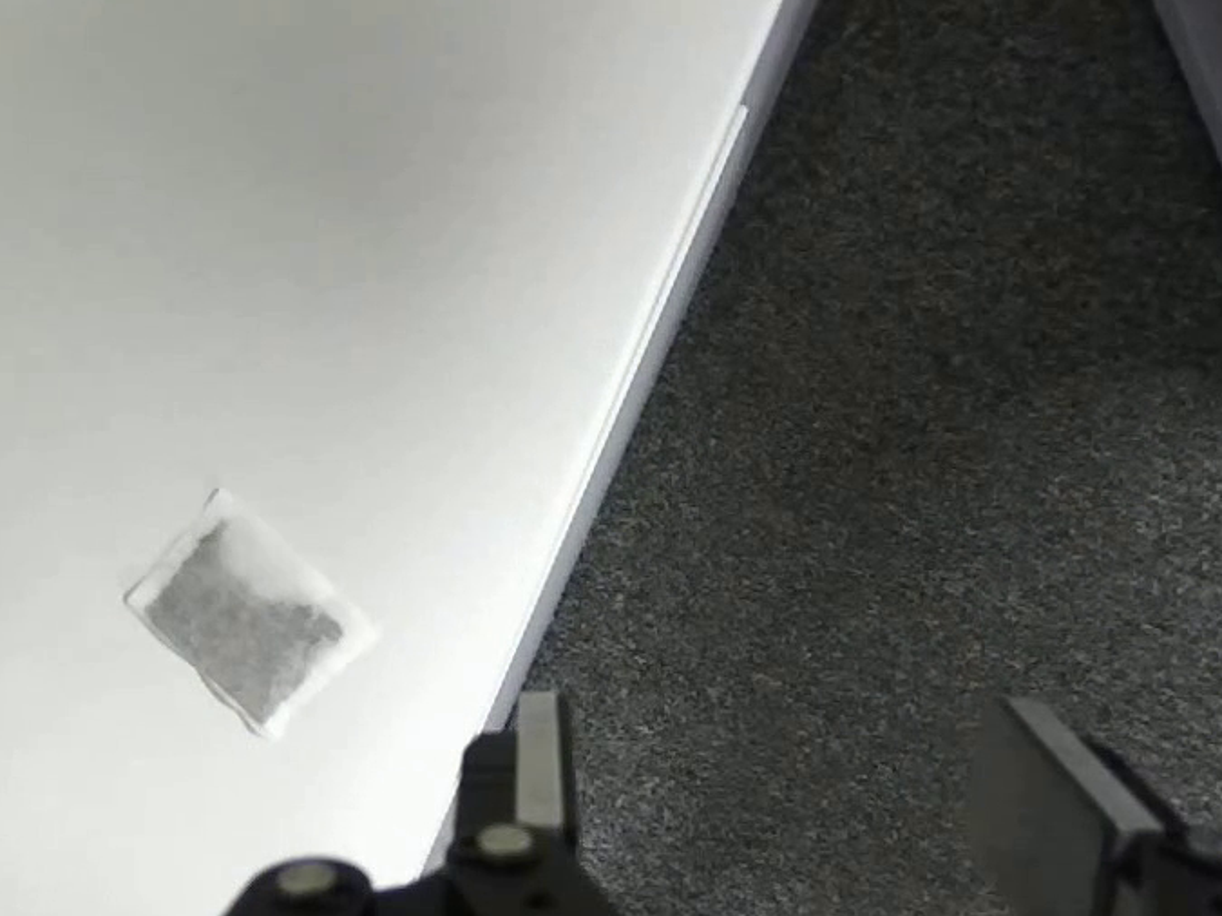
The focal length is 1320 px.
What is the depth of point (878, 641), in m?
1.447
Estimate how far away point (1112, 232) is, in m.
1.301
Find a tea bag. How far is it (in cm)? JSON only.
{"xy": [248, 623], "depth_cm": 49.5}
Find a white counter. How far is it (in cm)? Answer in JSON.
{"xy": [116, 310], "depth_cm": 46.8}
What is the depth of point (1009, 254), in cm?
131.7
